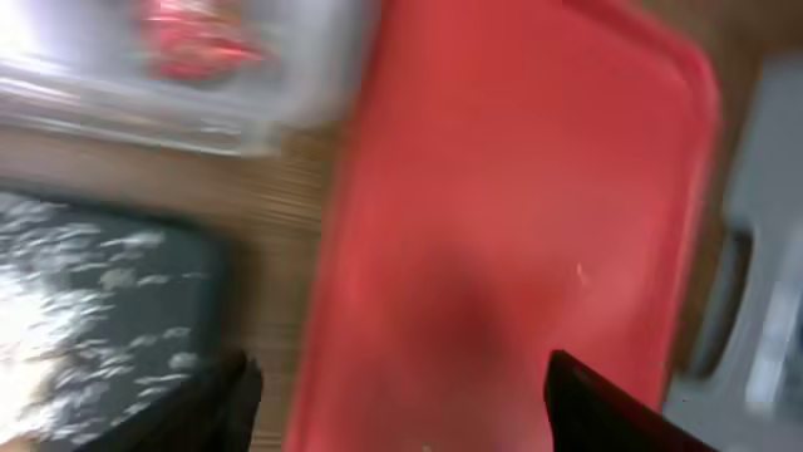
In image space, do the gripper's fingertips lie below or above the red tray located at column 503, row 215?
Below
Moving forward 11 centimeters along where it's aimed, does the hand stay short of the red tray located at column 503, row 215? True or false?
True
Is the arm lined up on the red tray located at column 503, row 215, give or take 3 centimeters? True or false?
False
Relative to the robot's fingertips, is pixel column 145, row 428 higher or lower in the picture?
Lower
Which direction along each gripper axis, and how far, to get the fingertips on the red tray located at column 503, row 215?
7.0 centimeters to the right, 4.3 centimeters down, 18.3 centimeters forward
